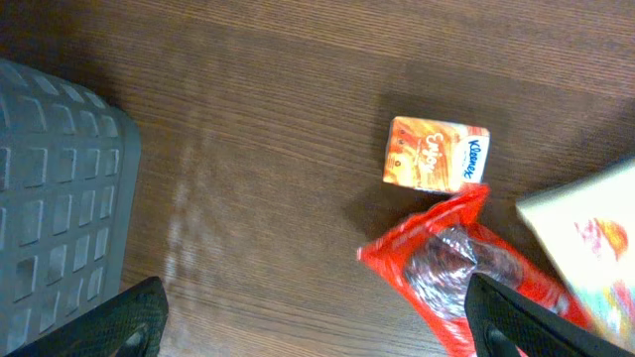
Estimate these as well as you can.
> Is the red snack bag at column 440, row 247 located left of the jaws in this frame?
no
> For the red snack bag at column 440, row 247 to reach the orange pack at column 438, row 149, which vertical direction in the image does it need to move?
up
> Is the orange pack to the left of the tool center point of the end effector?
no
